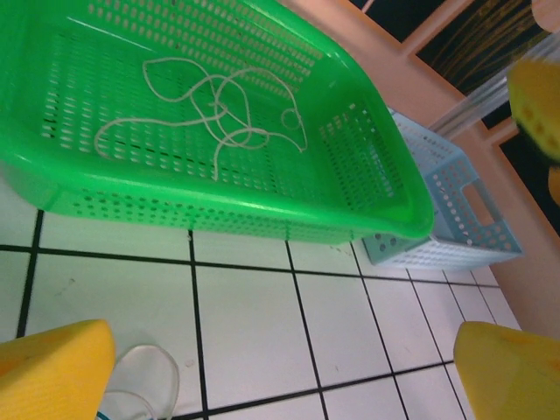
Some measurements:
If this photo were printed on thin paper and viewed from the front, which side would the light blue basket @ (x=459, y=244) be on, right or left?
right
Moving sideways, through which edge could the light blue basket @ (x=459, y=244) leave the frame after the shorter trip: right or left?
right
